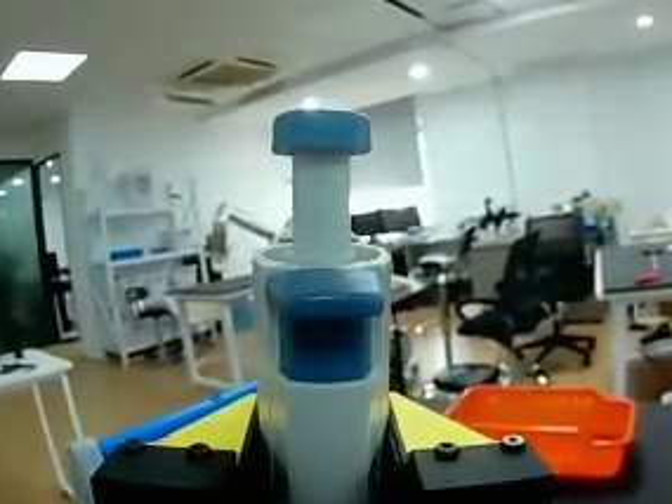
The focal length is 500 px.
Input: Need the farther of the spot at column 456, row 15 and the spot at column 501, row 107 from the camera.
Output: Comparing the spot at column 456, row 15 with the spot at column 501, row 107, the object at greater depth is the spot at column 501, row 107.
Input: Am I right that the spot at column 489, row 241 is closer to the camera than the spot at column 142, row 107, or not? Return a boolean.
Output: True
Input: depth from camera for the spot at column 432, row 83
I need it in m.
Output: The spot at column 432, row 83 lies at roughly 5.46 m from the camera.
